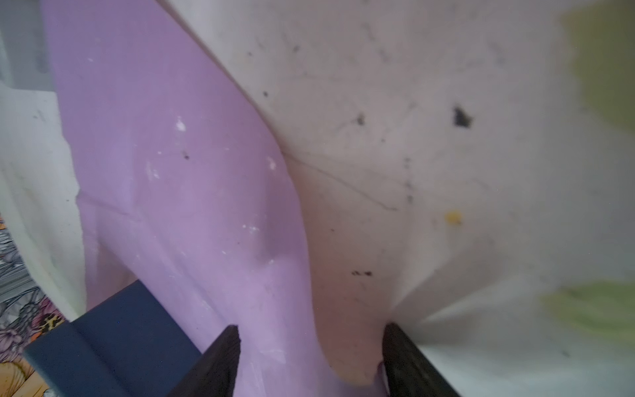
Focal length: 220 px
**Taking 0.05 m as the threshold, is the paper located at <192, 192> beyond it from the camera? Return a boolean.**
True

**Let me know the depth of pixel <227, 356>.**
About 0.077 m

**distance camera pixel <316, 219>**
About 0.090 m

**depth of pixel <302, 105>**
About 0.074 m

